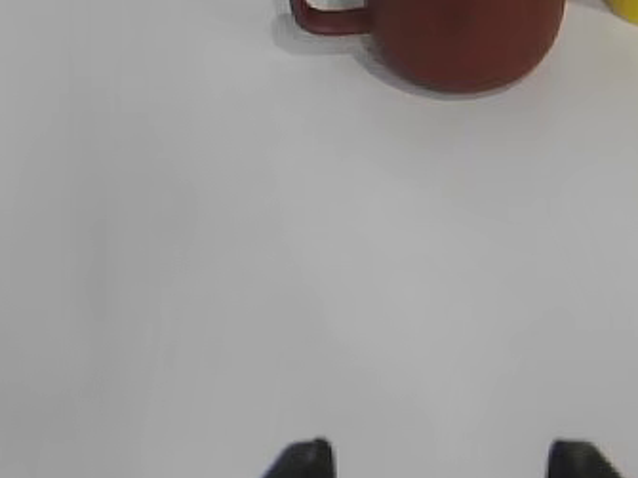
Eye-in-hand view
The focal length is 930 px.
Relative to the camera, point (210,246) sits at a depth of 14.4 in.
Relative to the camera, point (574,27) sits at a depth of 16.9 in.
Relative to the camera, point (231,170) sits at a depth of 15.4 in.
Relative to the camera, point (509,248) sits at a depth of 13.8 in.
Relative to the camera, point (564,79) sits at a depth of 16.1 in.
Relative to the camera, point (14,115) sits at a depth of 16.8 in.
